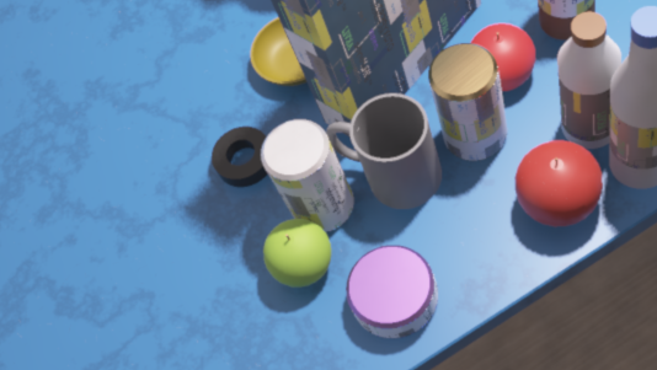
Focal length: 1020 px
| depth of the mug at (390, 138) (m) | 1.054 |
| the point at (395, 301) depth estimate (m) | 0.957 |
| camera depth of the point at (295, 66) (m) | 1.151 |
